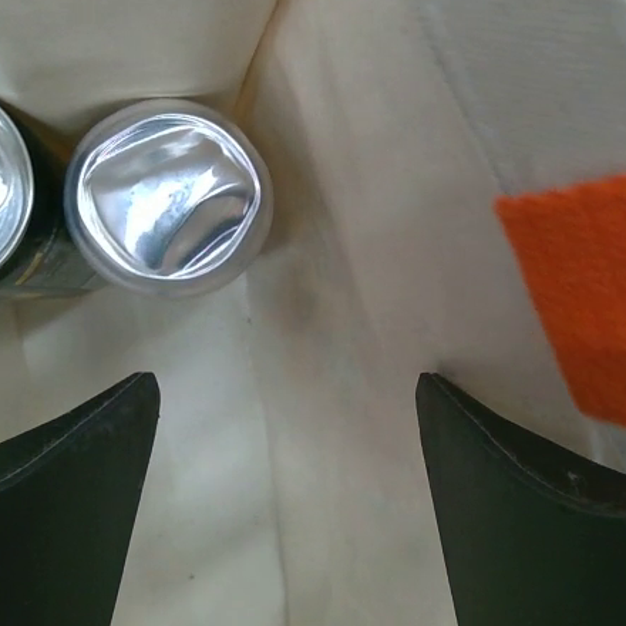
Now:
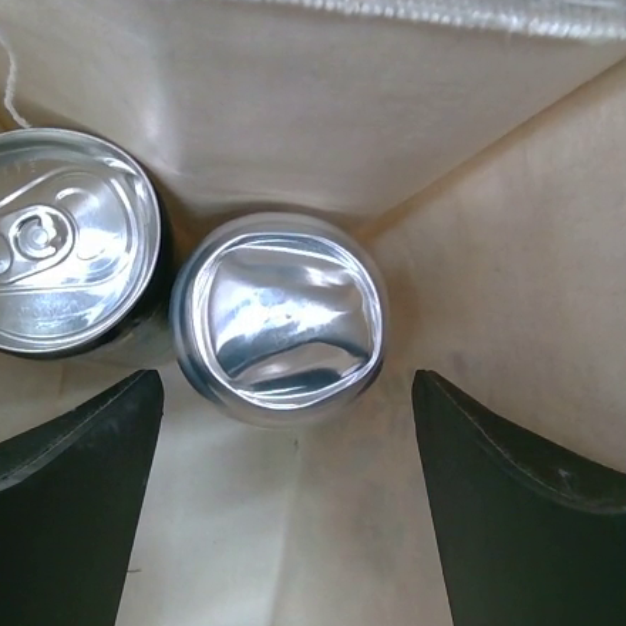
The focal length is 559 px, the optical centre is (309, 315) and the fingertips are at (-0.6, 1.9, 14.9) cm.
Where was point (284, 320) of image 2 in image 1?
[168, 200]
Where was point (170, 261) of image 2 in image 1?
[51, 179]
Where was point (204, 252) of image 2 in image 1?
[77, 165]
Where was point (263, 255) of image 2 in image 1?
[126, 154]
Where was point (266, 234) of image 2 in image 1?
[122, 128]
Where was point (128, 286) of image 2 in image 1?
[17, 211]
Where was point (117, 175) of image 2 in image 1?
out of view
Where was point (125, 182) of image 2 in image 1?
out of view
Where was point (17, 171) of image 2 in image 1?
out of view
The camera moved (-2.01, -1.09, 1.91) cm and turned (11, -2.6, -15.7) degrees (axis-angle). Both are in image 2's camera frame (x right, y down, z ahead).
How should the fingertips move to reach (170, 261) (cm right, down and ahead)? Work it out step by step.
Match in image 1: (51, 179)
Lens distortion: small
Without the rotation = (51, 179) rotated by (-11, 2.6, 15.7) degrees = (119, 232)
Shift in x = 119 - 170 = -51 px
Pixels from centre = 119 - 309 = -190 px
Depth = (focal length * move right - pixels from centre * move ahead) / shift = (559 * (-2.01) - (-190) * 1.91) / (-51) = (-1123.59 - (-362.9)) / (-51) = -760.69 / (-51) = 14.9 cm
Right of the camera = (x - centre x) * depth / focal length = (170 - 309) * 14.9 / 559 = -3.7 cm
Down from the camera = (y - centre y) * depth / focal length = (261 - 315) * 14.9 / 559 = -1.4 cm
Offset = (right, down, depth) - fingertips = (-3.7, -1.4, 14.9) - (-0.6, 1.9, 14.9) = (-3.1, -3.3, 0.0) cm
Between the fingers? no
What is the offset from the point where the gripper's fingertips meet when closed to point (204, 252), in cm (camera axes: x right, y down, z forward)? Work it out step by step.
Match in image 1: (77, 165)
Lens distortion: small
Without the rotation = (77, 165) rotated by (-11, 2.6, 15.7) degrees = (147, 226)
Shift in x = 147 - 204 = -57 px
Pixels from centre = 147 - 309 = -162 px
Depth = (focal length * move right - pixels from centre * move ahead) / shift = (559 * (-2.01) - (-162) * 1.91) / (-57) = (-1123.59 - (-309.42)) / (-57) = -814.17 / (-57) = 14.3 cm
Right of the camera = (x - centre x) * depth / focal length = (204 - 309) * 14.3 / 559 = -2.7 cm
Down from the camera = (y - centre y) * depth / focal length = (252 - 315) * 14.3 / 559 = -1.6 cm
Offset = (right, down, depth) - fingertips = (-2.7, -1.6, 14.3) - (-0.6, 1.9, 14.9) = (-2.1, -3.5, -0.6) cm
Between the fingers? no
